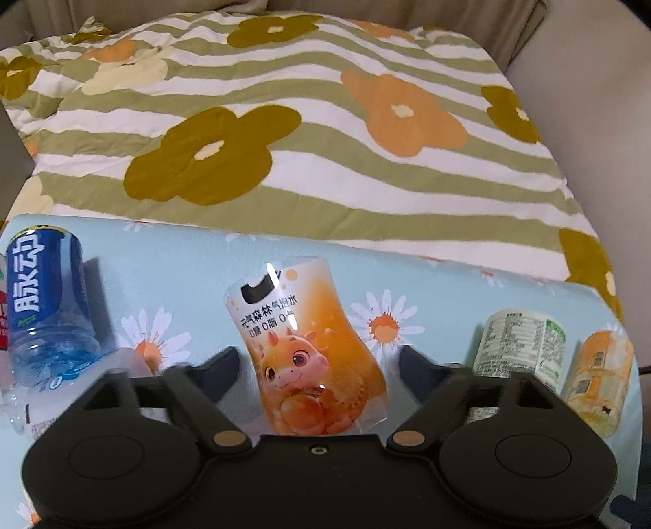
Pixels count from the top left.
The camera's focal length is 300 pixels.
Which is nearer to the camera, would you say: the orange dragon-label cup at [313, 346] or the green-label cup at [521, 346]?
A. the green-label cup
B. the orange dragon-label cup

B

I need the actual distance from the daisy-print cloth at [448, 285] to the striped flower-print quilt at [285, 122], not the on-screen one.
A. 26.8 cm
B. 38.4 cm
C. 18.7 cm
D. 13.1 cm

B

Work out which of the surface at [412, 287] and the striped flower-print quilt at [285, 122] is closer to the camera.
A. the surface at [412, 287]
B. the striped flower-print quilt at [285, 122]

A

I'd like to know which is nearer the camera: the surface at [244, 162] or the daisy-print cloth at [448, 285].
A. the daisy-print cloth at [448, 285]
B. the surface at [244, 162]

A

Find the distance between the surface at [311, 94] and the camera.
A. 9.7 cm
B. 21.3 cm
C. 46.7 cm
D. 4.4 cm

C

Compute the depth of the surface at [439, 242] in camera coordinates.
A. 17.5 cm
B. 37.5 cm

B

